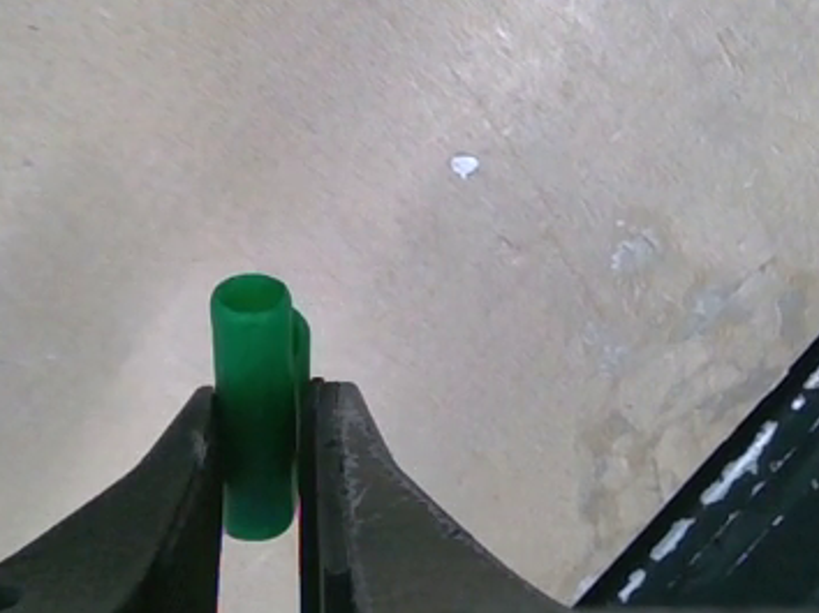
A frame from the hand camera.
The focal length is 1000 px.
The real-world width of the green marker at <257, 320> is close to 1 cm.
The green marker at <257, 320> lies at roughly 13 cm from the camera.
